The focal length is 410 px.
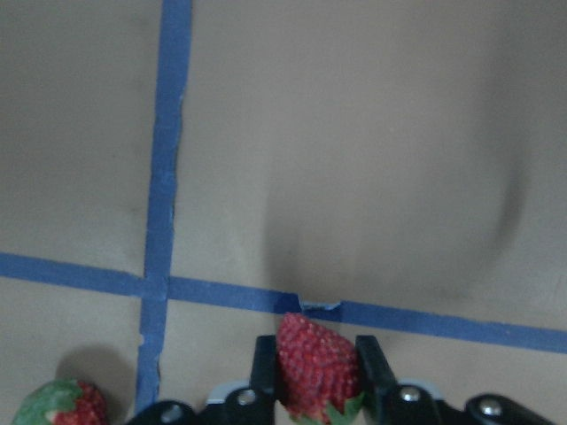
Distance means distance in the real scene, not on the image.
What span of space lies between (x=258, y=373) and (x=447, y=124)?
0.102 m

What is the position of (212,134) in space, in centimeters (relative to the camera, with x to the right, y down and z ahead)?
(-2.5, -2.7, 13.9)

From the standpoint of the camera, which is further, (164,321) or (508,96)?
(164,321)

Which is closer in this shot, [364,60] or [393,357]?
[364,60]

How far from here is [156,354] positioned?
16.2 cm

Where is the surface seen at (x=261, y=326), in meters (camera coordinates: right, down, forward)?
(-0.009, 0.043, 0.159)

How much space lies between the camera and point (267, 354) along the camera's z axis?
0.141m

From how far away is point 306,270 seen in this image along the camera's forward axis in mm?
153

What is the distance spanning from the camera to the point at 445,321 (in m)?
0.158

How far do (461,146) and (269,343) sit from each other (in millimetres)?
98

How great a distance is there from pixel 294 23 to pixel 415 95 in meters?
0.045

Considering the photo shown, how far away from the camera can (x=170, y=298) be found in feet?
0.512

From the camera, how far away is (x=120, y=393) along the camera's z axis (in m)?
0.167

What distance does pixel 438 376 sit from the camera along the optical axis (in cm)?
16.5

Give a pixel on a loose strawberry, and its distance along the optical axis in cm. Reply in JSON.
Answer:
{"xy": [62, 405], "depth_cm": 14.5}

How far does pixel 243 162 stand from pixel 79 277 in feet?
0.249

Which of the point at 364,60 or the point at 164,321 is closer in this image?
the point at 364,60

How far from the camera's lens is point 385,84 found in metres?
0.134
